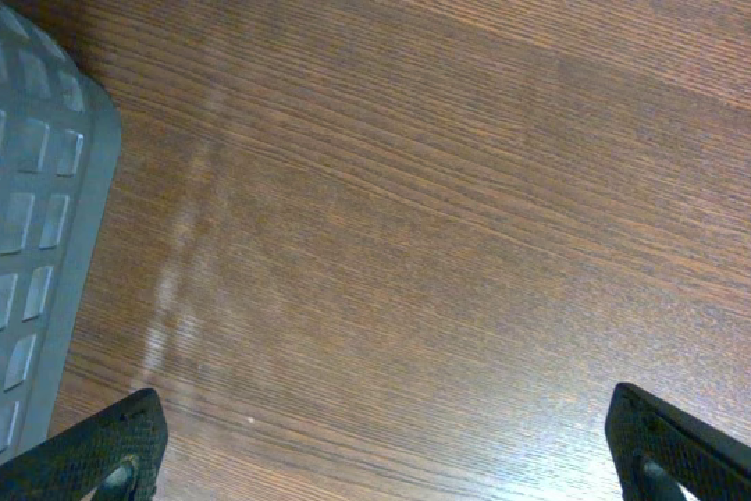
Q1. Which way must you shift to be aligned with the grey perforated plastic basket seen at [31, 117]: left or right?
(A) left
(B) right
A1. (A)

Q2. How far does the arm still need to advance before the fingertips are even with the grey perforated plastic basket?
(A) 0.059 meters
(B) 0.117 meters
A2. (B)

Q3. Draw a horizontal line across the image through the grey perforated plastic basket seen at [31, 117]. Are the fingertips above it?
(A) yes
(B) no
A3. (B)

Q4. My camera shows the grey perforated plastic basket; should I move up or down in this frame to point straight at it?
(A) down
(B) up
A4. (B)

